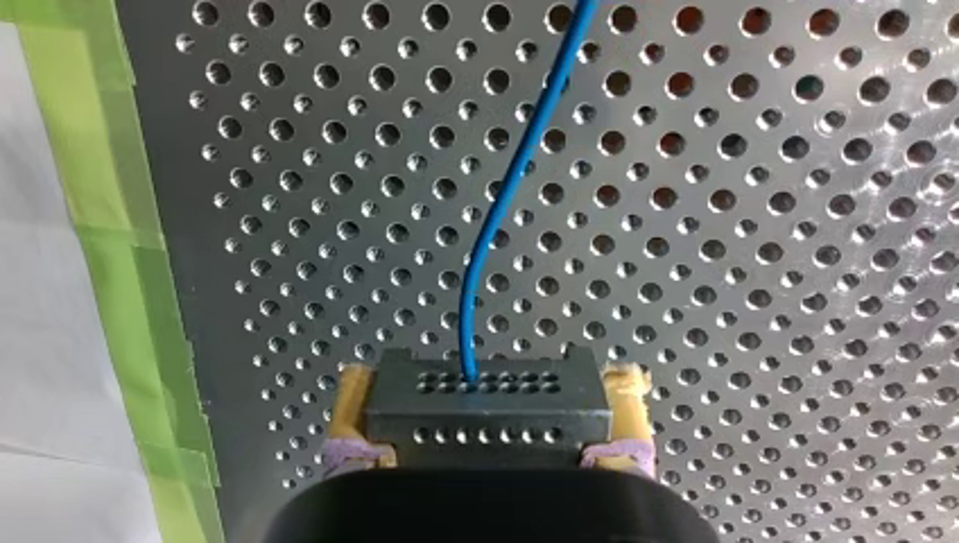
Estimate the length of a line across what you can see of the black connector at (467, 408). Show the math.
Physical size ≈ 4.1 cm
Opposite edges: (365, 408), (609, 408)
Size in the image = 609 − 365 = 244 px
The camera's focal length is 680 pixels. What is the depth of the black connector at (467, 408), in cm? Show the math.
Depth = focal length × physical size / size in the image = 680 × 4.1 / 244 = 11.4 cm
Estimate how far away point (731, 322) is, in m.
0.270
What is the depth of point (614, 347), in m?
0.286
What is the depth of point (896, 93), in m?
0.216
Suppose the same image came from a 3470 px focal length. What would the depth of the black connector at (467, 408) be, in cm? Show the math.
Depth = focal length × physical size / size in the image = 3470 × 4.1 / 244 = 58.3 cm
